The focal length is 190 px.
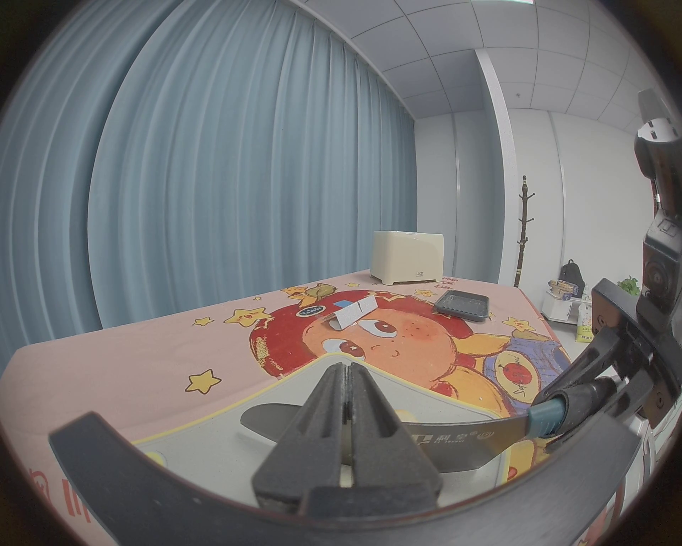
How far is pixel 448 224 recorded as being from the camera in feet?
7.915

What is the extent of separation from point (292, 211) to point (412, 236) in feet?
2.480

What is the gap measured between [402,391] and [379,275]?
43.4cm

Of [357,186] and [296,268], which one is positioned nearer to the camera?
[296,268]

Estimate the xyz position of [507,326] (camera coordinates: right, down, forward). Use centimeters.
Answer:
(29.8, 9.9, 25.3)

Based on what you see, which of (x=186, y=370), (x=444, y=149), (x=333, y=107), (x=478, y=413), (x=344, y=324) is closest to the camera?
(x=478, y=413)

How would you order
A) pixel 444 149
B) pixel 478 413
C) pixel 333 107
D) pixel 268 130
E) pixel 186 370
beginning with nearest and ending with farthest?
pixel 478 413 < pixel 186 370 < pixel 268 130 < pixel 333 107 < pixel 444 149

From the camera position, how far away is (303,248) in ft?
3.627

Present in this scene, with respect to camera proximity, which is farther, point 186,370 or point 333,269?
point 333,269

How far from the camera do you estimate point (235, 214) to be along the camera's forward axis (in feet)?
2.512

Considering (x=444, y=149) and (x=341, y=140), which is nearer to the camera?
(x=341, y=140)

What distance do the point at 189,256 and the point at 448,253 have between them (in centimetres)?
287.2

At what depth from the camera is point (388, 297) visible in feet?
1.406

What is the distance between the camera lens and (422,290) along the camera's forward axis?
48.2 cm

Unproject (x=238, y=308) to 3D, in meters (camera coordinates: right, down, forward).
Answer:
(-0.202, 0.074, 0.335)

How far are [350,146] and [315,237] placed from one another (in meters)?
0.828

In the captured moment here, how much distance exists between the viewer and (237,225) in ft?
2.556

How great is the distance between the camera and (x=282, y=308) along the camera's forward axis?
1.141 ft

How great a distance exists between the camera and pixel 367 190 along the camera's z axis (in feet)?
5.127

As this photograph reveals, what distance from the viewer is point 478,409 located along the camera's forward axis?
113 mm

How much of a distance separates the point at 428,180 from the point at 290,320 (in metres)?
2.985

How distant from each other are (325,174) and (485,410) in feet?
4.356

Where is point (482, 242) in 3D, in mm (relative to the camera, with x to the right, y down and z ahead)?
(1932, -395, 2125)
